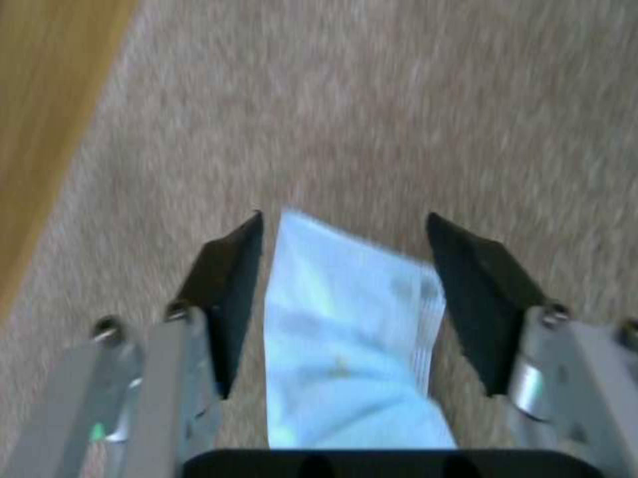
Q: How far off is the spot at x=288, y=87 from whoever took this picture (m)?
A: From where the picture was taken, the spot at x=288, y=87 is about 0.194 m away.
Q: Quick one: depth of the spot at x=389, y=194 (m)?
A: The spot at x=389, y=194 appears at a camera distance of 0.156 m.
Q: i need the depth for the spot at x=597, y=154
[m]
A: The spot at x=597, y=154 is at a depth of 0.119 m.
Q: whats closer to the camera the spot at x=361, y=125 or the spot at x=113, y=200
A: Out of the spot at x=361, y=125 and the spot at x=113, y=200, closest to the camera is the spot at x=361, y=125.
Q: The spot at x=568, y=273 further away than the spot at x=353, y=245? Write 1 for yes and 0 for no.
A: 0
